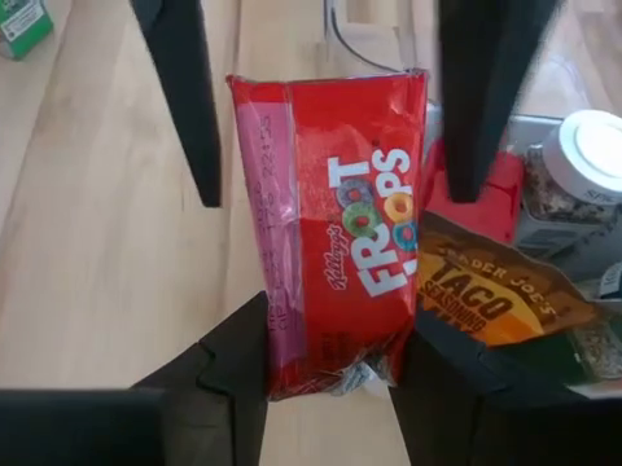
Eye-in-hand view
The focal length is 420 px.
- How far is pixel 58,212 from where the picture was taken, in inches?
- ~10.2 in.
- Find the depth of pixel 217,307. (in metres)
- ~0.247 m.
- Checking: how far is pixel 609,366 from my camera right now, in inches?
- ~6.8 in.
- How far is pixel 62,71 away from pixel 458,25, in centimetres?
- ~30.5 cm.
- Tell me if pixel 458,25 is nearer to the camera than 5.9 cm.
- No.
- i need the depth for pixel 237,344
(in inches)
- ~2.9 in.
